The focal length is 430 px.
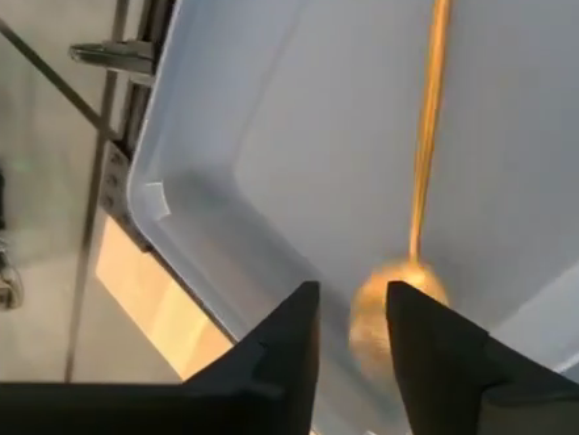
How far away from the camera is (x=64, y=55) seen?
192.7 cm

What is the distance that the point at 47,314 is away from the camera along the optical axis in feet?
9.449

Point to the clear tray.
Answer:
(284, 155)

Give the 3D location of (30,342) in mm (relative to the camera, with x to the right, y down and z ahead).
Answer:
(-1914, 927, 3222)

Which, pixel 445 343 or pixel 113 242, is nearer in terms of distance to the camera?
pixel 445 343

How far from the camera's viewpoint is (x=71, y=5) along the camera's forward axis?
1799 millimetres

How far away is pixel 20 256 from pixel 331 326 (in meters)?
3.209

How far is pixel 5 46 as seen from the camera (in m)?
2.229

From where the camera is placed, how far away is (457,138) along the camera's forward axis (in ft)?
0.610

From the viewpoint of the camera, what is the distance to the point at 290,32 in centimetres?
21.9

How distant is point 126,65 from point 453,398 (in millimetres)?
264

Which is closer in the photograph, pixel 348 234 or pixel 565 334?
pixel 565 334

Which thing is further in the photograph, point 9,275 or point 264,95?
point 9,275

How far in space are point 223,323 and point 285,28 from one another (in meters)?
0.158

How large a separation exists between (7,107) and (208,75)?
105.89 inches

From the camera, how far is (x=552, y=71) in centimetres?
15.8

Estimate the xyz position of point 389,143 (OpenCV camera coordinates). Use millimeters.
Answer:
(49, -36, 206)

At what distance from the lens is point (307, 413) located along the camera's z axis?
0.077m
